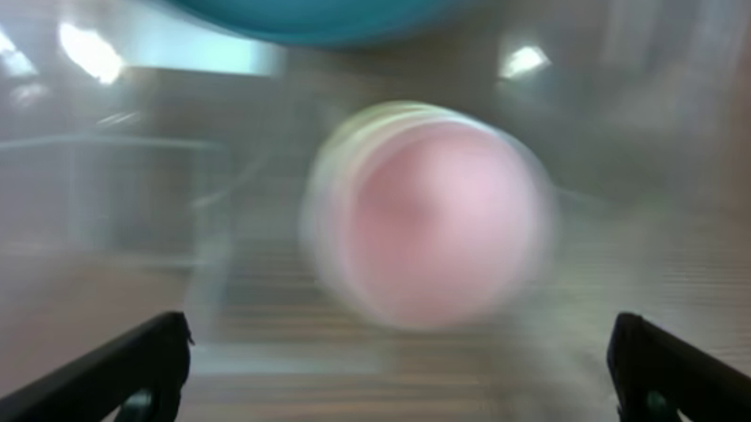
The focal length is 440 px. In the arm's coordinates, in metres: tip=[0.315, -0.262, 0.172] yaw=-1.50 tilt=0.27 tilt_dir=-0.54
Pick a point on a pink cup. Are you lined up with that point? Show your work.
Pink cup: pixel (426, 222)
Spot straight below the gripper: (373, 241)
Gap right in the picture ~ 0.018 m
Gap up in the picture ~ 0.007 m
Picture right, in the arm's axes = (cos(yaw), sin(yaw)) = (cos(-1.50), sin(-1.50)) = (0.071, -0.997)
Picture up, in the arm's axes = (-sin(yaw), cos(yaw)) = (0.997, 0.071)
Move = gap right * picture right + gap up * picture up = 0.018 * (0.071, -0.997) + 0.007 * (0.997, 0.071) = (0.008, -0.017) m
New position = tip + move = (0.315, -0.262) + (0.008, -0.017) = (0.323, -0.279) m
Distance to move = sqrt(0.008**2 + (-0.017)**2) = 0.019 m
Lined up (within 0.02 m)? 0.019 < 0.02, so yes
